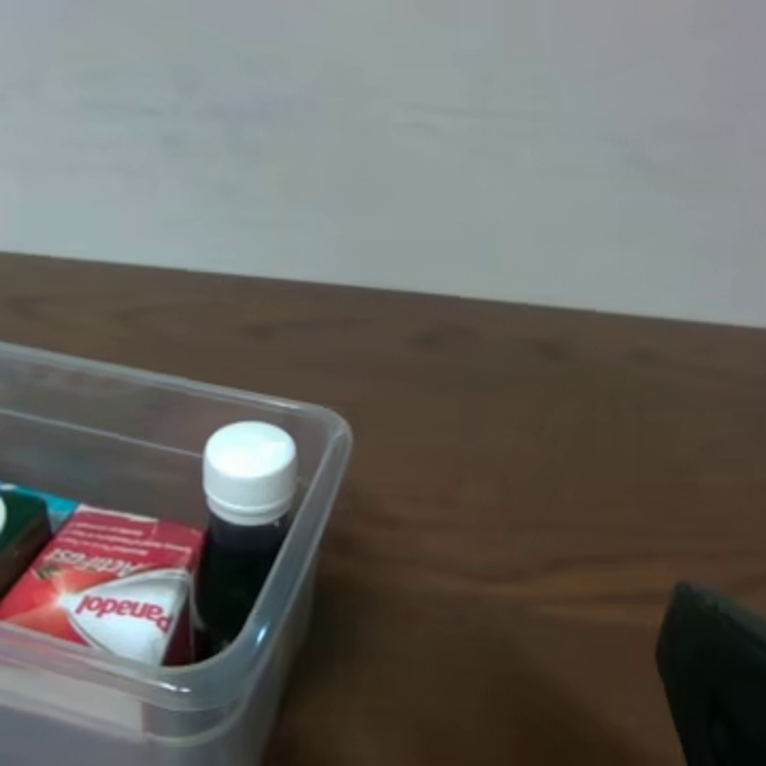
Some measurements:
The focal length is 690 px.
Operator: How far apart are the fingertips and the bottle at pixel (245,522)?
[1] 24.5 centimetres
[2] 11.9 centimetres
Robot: [2]
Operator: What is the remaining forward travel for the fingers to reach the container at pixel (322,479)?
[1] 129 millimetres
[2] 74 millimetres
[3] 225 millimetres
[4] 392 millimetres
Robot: [1]
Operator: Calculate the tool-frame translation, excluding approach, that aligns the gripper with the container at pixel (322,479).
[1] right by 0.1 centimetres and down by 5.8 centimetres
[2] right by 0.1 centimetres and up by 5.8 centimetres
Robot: [1]
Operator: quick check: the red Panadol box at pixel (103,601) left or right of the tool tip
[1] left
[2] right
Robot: [1]
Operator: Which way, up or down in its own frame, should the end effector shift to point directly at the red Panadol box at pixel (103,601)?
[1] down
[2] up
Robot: [1]
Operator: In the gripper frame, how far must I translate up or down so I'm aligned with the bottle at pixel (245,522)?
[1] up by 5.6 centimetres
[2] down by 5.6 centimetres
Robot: [2]
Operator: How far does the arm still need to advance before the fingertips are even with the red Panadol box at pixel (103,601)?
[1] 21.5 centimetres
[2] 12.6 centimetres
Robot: [2]
